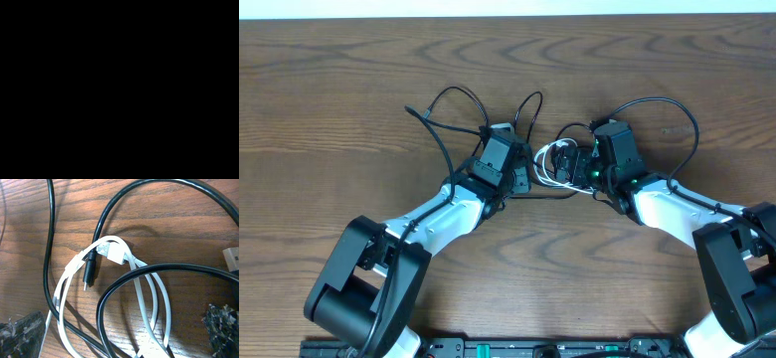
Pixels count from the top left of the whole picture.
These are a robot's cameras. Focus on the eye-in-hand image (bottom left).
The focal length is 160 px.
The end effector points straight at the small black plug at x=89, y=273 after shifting 26mm to the left and 13mm up.
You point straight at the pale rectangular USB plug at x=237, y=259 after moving 67mm to the right and 37mm up.
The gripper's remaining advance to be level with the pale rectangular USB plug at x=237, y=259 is 15mm.
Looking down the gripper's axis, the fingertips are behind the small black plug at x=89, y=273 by 44mm.
